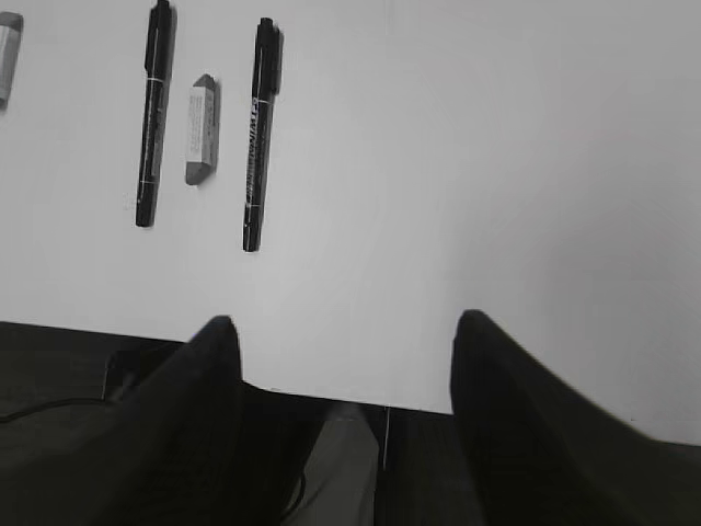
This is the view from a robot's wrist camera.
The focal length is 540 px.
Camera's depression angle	82 degrees
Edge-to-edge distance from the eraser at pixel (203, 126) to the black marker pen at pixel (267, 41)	2.1 centimetres
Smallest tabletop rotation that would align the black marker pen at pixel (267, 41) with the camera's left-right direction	86 degrees
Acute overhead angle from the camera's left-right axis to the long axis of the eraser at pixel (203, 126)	86 degrees
